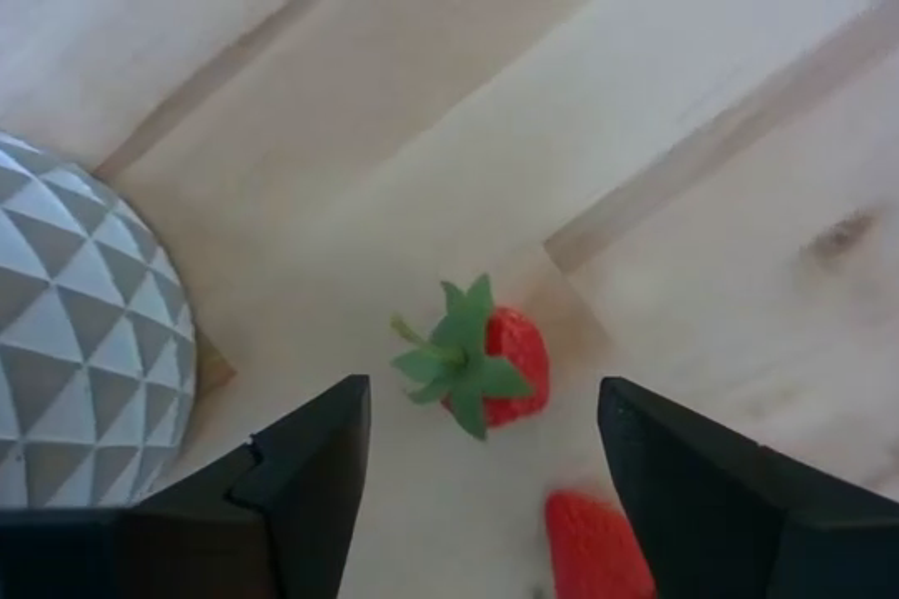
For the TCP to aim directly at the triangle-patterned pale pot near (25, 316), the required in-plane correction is 0.095 metres left and 0.016 metres up.
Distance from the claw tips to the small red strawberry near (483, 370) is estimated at 0.036 metres.
